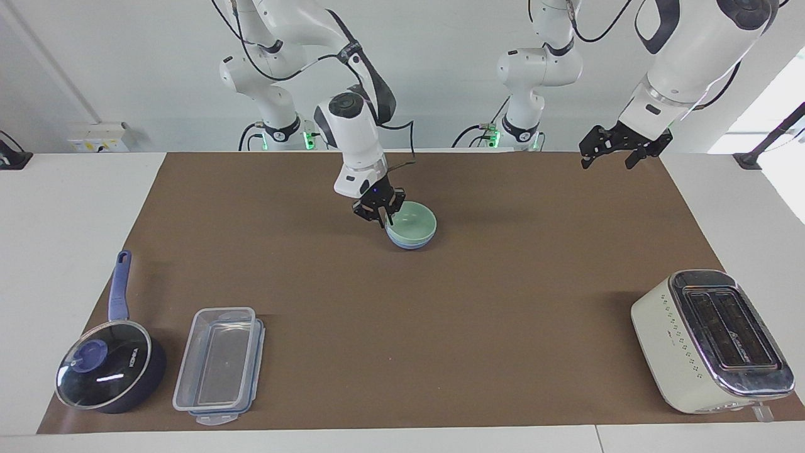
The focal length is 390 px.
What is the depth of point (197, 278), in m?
0.97
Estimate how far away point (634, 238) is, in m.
1.07
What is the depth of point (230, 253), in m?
1.02
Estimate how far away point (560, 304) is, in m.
0.95
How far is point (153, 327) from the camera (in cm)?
89.8
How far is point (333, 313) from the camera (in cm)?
92.5
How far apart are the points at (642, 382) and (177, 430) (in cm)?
98.1
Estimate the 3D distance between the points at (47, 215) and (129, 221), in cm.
22.8
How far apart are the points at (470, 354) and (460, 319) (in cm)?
8.5
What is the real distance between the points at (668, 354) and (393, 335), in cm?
57.6
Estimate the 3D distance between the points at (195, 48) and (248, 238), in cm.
102.4
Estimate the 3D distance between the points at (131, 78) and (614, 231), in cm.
197.6
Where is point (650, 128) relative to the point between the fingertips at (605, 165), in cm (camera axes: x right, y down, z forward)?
-3.9, -2.3, -20.3
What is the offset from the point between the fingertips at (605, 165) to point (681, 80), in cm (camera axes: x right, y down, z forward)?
-1.5, -8.4, -23.3
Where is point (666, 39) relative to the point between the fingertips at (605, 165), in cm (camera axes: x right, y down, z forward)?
-3.1, -14.4, -22.6
